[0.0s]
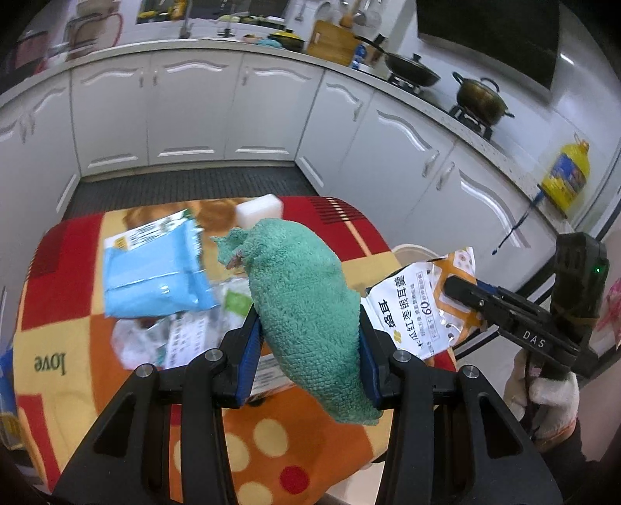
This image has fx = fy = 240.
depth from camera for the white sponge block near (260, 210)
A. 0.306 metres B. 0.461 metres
A
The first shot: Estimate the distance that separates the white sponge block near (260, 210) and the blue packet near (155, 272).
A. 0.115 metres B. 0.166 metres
B
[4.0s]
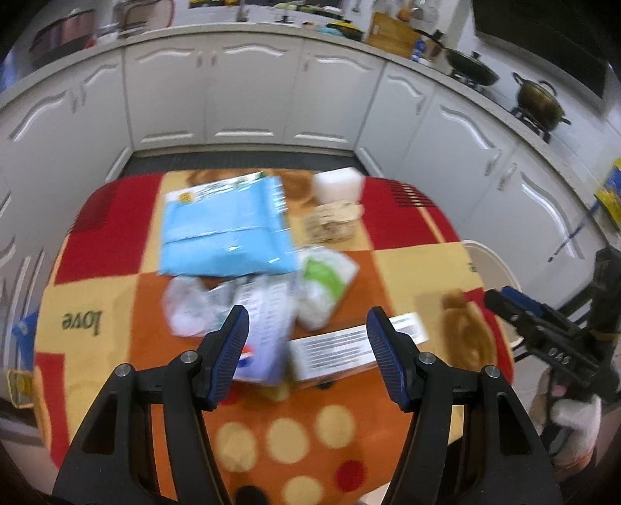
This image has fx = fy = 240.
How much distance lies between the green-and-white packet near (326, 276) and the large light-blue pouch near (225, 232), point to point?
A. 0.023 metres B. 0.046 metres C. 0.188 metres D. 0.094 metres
D
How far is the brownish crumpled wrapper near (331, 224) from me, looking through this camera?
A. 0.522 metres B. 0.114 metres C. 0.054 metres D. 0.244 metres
D
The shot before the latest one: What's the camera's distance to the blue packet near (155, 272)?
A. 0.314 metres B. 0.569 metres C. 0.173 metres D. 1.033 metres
C
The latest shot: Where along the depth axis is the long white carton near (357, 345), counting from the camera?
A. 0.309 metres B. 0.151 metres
B
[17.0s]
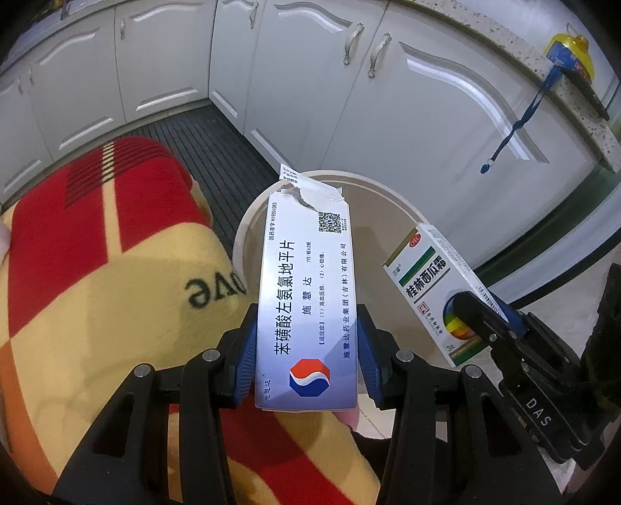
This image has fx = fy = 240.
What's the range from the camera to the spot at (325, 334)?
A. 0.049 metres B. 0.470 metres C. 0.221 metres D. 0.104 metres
D
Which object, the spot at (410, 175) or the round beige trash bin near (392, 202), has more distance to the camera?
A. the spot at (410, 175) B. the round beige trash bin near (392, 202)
A
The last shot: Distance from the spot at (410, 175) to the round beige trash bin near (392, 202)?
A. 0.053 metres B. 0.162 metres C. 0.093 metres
B
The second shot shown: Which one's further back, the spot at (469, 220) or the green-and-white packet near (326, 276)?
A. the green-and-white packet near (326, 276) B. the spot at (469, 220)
B
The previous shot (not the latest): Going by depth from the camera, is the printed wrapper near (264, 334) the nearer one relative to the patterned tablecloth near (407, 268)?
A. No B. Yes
B
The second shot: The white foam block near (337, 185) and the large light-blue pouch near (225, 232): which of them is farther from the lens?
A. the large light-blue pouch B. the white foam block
B
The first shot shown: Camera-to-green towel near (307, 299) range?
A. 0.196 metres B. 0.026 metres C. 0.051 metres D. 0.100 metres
D
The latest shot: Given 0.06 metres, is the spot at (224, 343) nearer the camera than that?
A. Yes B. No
B
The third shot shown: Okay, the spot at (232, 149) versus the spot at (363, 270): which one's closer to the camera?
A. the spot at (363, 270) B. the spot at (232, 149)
A
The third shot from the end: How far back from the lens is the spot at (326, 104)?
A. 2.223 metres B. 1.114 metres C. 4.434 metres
B
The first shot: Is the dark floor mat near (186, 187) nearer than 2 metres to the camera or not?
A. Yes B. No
A
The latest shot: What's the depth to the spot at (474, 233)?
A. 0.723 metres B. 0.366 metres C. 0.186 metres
B
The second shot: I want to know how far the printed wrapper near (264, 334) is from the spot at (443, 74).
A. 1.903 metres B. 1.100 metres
B
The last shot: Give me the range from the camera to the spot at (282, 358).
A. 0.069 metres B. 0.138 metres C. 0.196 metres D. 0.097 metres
D
